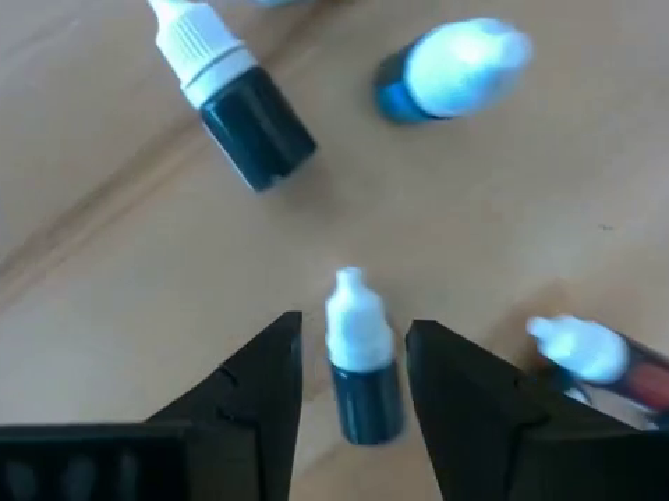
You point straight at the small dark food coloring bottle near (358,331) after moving 0.0 cm to the left and 0.3 cm up.
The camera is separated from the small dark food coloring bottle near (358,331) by 10.4 cm.
